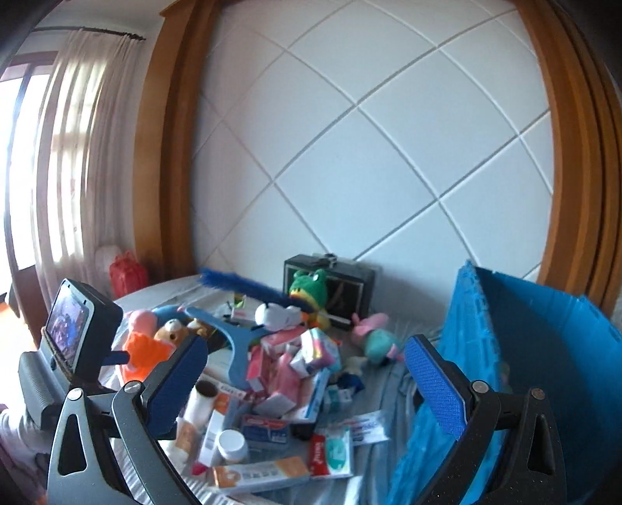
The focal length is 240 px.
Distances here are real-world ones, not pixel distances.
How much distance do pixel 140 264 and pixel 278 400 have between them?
1.007m

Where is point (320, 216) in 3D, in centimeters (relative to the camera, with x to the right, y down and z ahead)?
(3.9, -16.5, 86.0)

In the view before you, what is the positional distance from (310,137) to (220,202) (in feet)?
1.612

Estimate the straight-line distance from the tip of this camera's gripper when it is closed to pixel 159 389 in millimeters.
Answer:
85

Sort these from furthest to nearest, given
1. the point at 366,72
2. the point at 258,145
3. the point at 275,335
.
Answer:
the point at 258,145 > the point at 366,72 > the point at 275,335

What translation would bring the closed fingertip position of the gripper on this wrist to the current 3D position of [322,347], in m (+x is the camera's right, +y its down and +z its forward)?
(0.023, 0.117, 0.279)

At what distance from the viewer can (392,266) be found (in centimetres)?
78.6

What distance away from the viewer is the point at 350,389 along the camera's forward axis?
1.350ft

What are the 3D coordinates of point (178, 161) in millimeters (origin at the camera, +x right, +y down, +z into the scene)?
(-592, -456, 892)

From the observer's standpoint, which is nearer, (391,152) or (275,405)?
(275,405)

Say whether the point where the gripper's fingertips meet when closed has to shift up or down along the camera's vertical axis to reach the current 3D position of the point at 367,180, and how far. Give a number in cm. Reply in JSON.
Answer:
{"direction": "up", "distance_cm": 31.2}

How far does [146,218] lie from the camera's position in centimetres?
90.9

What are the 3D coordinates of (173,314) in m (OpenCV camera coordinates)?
(-0.329, 0.126, 0.501)

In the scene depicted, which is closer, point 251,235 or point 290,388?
point 290,388

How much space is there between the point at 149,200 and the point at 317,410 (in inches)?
41.92

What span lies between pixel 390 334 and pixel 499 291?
0.295m

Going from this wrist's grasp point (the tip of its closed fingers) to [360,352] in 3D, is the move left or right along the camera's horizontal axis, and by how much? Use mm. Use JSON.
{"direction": "right", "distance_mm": 123}

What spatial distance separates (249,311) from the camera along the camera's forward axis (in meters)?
0.509

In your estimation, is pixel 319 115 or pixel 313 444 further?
pixel 319 115

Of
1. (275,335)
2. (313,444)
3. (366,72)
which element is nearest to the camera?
(313,444)

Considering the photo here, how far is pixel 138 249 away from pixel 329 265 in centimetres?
91.9

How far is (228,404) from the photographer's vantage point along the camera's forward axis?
0.302 metres

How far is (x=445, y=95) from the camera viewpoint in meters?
0.548

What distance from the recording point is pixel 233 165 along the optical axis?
921 mm

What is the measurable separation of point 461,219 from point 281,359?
26.19 inches

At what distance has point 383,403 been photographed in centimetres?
37.0

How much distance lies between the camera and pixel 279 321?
48.5 cm
